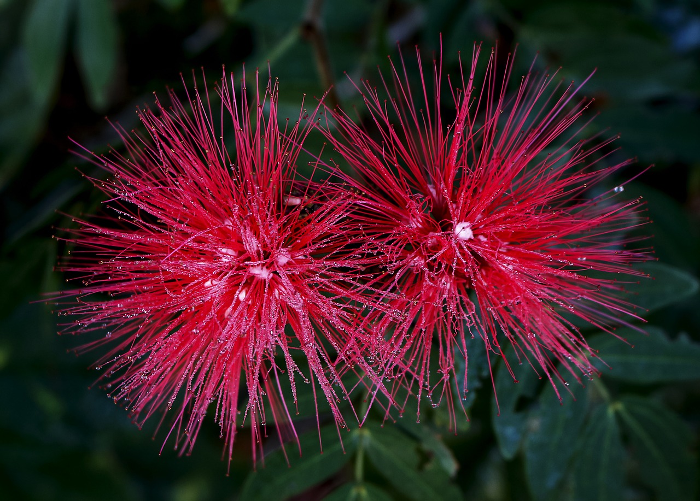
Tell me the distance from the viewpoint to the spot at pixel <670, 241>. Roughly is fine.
178 mm
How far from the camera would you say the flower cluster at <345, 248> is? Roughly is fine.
126 mm
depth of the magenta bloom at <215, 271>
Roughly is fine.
125 mm
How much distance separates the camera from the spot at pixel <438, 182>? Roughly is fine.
128 mm
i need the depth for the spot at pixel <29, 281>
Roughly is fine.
167 mm
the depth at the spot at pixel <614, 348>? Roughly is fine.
143 mm
